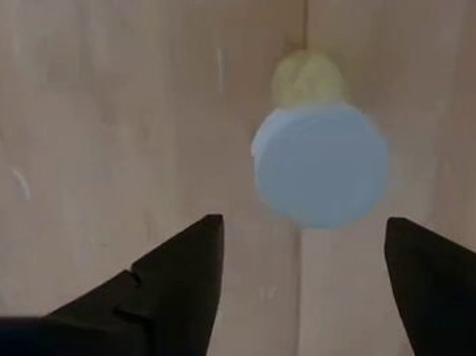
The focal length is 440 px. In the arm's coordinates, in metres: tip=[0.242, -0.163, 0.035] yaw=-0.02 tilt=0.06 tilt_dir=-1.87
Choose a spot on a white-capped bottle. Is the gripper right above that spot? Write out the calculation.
White-capped bottle: pixel (319, 162)
Going straight down, the gripper lands at: (303, 159)
Gap right in the picture ≈ 0.001 m
Gap up in the picture ≈ 0.024 m
Picture right, in the arm's axes = (cos(yaw), sin(yaw)) = (cos(-0.02), sin(-0.02)) = (1.000, -0.020)
Picture up, in the arm's axes = (-sin(yaw), cos(yaw)) = (0.020, 1.000)
Move = gap right · picture right + gap up · picture up = 0.001 · (1.000, -0.020) + 0.024 · (0.020, 1.000) = (0.001, 0.024) m
Target = tip + move = (0.242, -0.163) + (0.001, 0.024) = (0.243, -0.139) m
Distance to move = √(0.001² + 0.024²) = 0.024 m
Lined up (within 0.02 m)? 0.024 ≥ 0.02, so no
